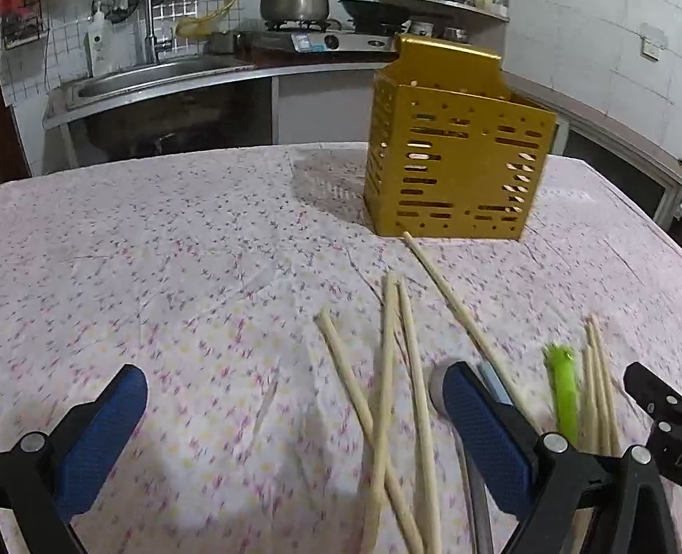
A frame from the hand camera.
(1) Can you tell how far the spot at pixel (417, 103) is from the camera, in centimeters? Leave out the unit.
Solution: 23.4
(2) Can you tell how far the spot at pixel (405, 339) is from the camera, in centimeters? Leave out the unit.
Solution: 22.6
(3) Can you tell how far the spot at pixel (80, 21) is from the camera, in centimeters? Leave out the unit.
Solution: 76.3
